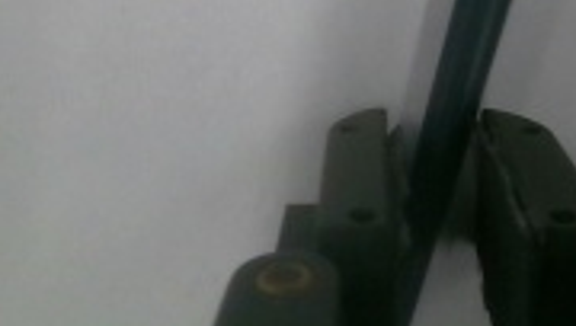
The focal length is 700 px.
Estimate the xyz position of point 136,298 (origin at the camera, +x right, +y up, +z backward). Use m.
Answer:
(-0.024, -0.021, -0.115)

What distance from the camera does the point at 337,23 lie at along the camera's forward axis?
0.338 ft

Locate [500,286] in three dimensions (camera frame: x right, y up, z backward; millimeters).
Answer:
(25, -15, -81)

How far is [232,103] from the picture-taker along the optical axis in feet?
0.351

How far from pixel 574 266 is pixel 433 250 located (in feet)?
0.089

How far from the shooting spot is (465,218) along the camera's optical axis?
3.69 inches

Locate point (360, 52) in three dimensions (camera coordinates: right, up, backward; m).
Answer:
(0.011, 0.017, -0.104)

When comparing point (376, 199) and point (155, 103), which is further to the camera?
point (155, 103)

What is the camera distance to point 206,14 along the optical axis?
0.104m

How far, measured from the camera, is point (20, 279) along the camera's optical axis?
0.116 m

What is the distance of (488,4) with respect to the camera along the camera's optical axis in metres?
0.088

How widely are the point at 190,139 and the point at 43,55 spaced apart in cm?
2.5

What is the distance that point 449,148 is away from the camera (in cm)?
8.9

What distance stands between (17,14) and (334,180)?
58mm

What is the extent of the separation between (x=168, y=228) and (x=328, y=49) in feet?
0.123

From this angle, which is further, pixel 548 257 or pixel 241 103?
pixel 241 103

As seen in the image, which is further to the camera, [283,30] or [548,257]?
[283,30]

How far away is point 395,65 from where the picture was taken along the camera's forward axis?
0.104 m

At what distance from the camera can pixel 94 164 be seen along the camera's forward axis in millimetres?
111
